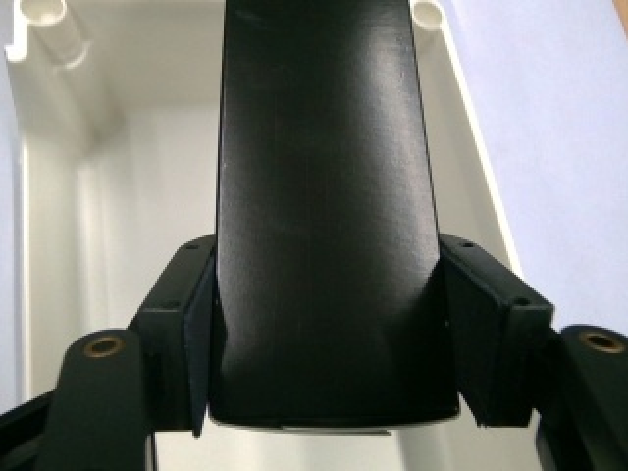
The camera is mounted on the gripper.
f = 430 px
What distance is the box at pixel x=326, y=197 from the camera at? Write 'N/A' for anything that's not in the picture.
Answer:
9.2 cm
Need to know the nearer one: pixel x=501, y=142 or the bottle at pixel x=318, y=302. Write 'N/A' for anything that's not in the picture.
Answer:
N/A
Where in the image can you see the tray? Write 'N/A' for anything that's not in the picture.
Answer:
x=59, y=207
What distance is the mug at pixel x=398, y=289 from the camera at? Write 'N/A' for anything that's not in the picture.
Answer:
N/A
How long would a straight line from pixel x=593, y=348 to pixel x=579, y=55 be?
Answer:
37.1 cm
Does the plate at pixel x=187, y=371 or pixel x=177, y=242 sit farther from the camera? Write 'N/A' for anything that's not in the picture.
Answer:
N/A
